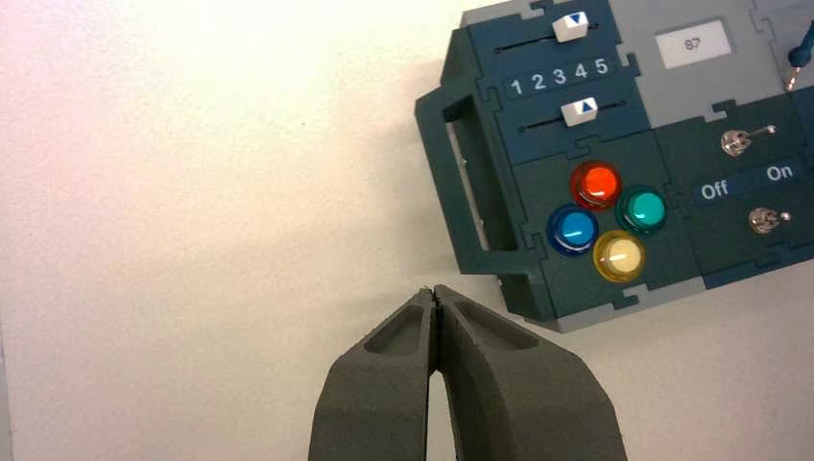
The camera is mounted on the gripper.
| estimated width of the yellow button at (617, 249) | 3 cm |
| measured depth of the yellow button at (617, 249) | 26 cm |
